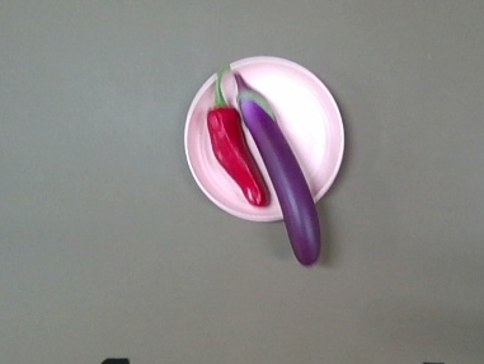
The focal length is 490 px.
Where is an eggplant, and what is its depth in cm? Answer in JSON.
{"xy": [287, 180], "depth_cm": 56.9}
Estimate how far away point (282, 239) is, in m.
0.636
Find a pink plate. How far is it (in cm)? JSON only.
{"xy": [305, 107], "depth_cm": 62.0}
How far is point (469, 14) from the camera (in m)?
0.606
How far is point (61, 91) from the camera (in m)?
0.652
